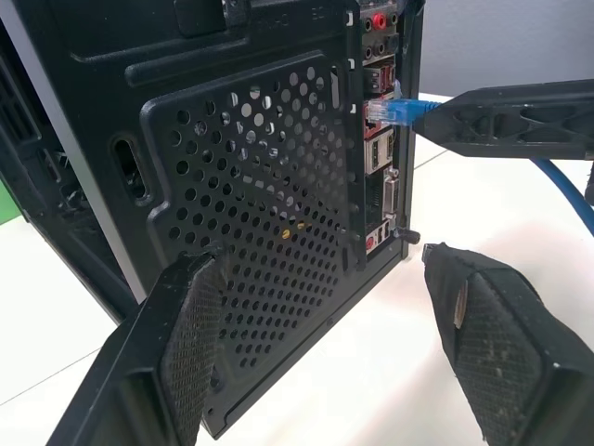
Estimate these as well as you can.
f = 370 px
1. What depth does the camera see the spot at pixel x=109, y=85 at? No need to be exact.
10 centimeters.
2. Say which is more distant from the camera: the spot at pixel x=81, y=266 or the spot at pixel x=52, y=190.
The spot at pixel x=52, y=190.
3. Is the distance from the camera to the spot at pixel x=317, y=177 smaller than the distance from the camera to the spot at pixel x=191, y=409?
No.
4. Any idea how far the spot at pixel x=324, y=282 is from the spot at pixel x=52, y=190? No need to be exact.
36 centimeters.
